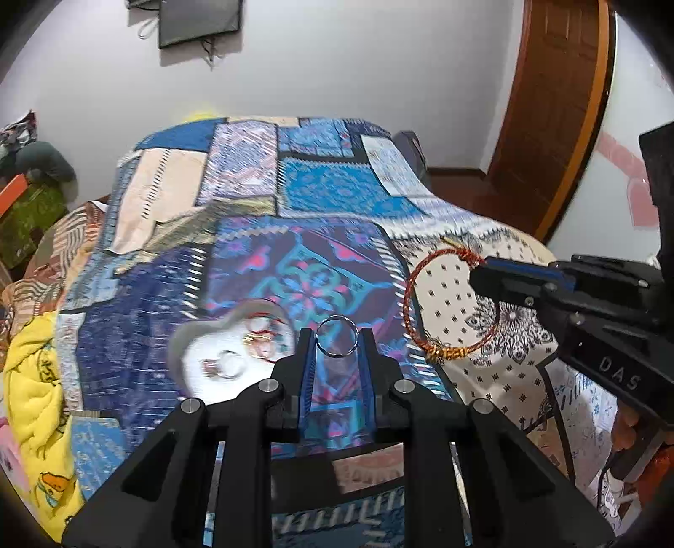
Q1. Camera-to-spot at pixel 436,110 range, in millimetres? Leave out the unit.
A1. 1360

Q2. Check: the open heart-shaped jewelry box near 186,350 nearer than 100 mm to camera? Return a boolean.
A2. false

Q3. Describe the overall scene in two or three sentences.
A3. A bed or similar surface covered with a patchwork-patterned cloth, mostly blue, fills much of the view, with a heart-shaped container of small jewelry on it. Black gripper fingers in the foreground hold a thin ring, and another black gripper on the right holds a red beaded bracelet. Behind them are a pale wall, a dark screen-like panel and a brown wooden door.

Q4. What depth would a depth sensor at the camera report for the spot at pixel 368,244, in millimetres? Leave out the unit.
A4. 279

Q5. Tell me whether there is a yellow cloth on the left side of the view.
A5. Yes, there is.

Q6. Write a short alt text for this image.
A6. Two black grippers hold pieces of jewelry above a patchwork-patterned cloth.

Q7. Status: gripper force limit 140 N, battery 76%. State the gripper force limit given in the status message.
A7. 140 N

